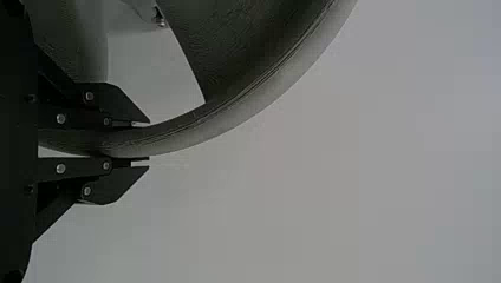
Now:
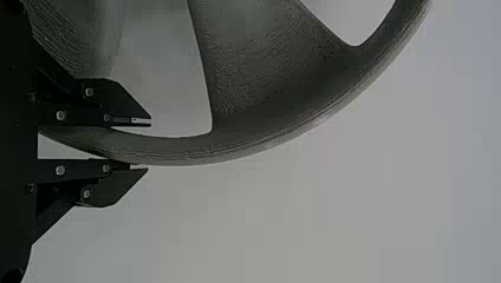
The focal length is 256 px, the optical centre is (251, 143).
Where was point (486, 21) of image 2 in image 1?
[368, 70]
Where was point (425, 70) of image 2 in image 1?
[328, 106]
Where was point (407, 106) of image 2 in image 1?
[316, 136]
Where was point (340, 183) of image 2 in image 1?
[265, 206]
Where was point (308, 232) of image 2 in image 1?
[239, 255]
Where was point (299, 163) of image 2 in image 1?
[227, 189]
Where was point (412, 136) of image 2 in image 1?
[323, 161]
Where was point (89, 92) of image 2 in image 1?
on the gripper
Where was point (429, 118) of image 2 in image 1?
[335, 146]
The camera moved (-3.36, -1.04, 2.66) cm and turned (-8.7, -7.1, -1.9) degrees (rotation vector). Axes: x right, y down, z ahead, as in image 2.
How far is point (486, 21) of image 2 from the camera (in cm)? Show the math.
Same point in image 1: (368, 70)
Lens distortion: small
With the camera's turn undone = (368, 70) rotated by (8.7, 7.1, 1.9) degrees = (421, 24)
Parallax in x = 421 - 486 = -65 px
Pixels from centre = 421 - 251 = 170 px
Depth = (focal length * move right - pixels from centre * move ahead) / parallax = (256 * (-3.36) - 170 * 2.66) / (-65) = (-860.16 - 452.2) / (-65) = -1312.36 / (-65) = 20.2 cm
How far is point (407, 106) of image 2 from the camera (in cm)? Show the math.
Same point in image 1: (316, 136)
Lens distortion: small
With the camera's turn undone = (316, 136) rotated by (8.7, 7.1, 1.9) degrees = (353, 98)
Parallax in x = 353 - 407 = -54 px
Pixels from centre = 353 - 251 = 102 px
Depth = (focal length * move right - pixels from centre * move ahead) / parallax = (256 * (-3.36) - 102 * 2.66) / (-54) = (-860.16 - 271.32) / (-54) = -1131.48 / (-54) = 21.0 cm
